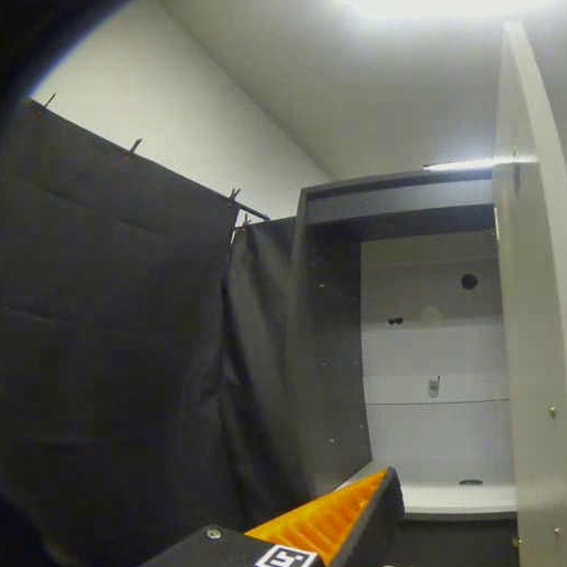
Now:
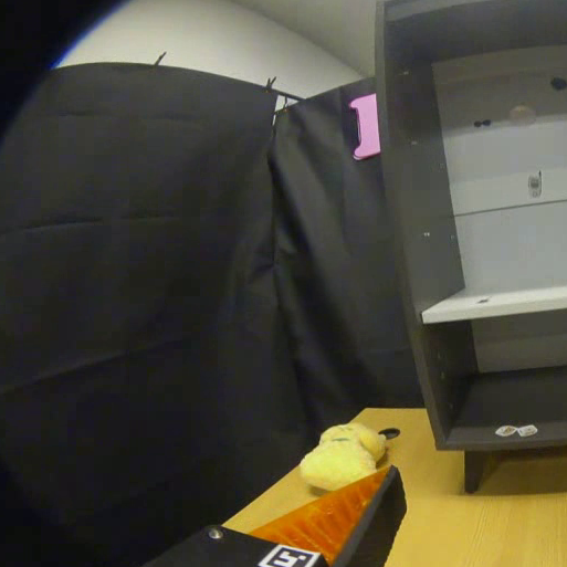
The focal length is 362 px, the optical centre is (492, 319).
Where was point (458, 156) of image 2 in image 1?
[371, 350]
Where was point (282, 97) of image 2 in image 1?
[243, 212]
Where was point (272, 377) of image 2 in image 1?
[214, 489]
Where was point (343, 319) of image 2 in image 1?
[276, 453]
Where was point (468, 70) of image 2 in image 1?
[391, 257]
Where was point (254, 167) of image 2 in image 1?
[211, 289]
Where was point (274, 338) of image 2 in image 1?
[217, 457]
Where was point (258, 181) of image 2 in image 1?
[212, 305]
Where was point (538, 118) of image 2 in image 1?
[443, 319]
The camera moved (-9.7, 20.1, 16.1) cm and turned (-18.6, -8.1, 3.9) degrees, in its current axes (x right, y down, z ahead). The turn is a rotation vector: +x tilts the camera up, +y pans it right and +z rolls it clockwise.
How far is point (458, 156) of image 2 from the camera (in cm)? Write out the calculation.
Same point in image 1: (371, 350)
Lens distortion: too large to triangulate
Estimated depth ≈ 65.1 cm
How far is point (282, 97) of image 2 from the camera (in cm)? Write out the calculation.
Same point in image 1: (243, 212)
Lens distortion: too large to triangulate
Estimated depth ≈ 117.5 cm
